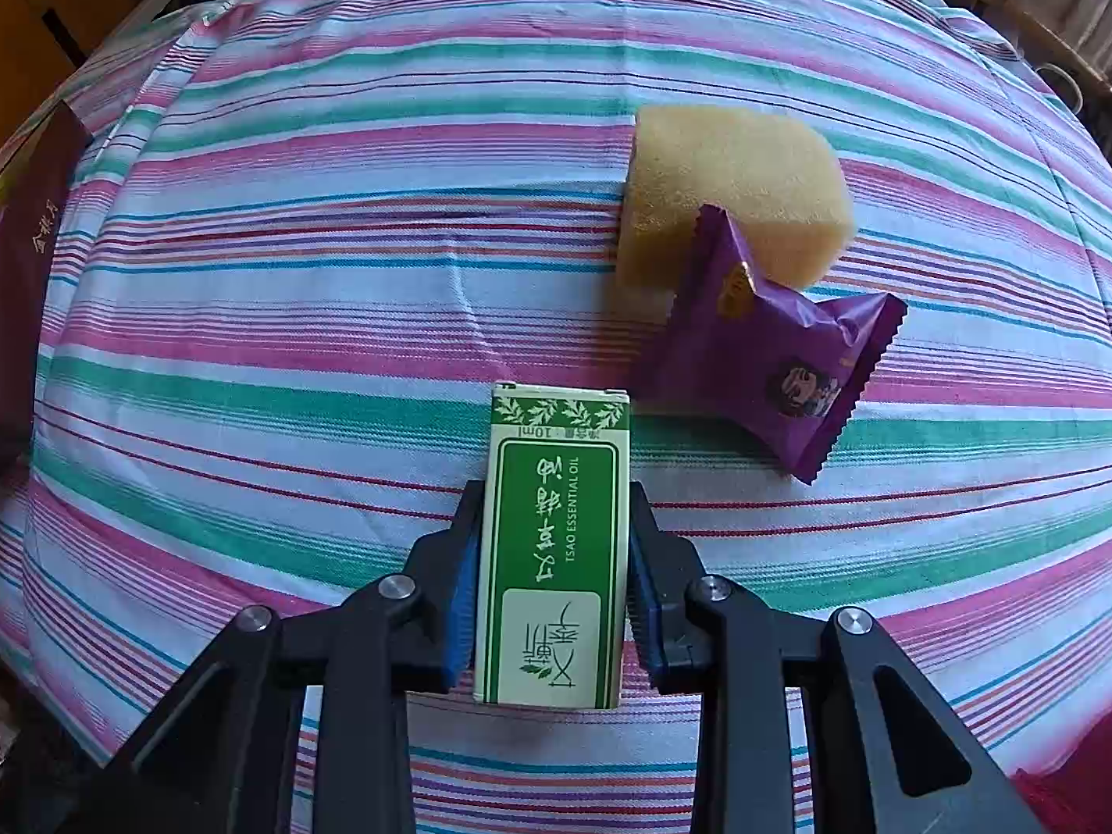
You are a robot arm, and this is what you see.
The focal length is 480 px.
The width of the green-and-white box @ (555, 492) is 2.9 centimetres.
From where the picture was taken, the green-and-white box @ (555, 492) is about 9.7 centimetres away.
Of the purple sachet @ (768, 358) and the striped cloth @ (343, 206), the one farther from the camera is the striped cloth.
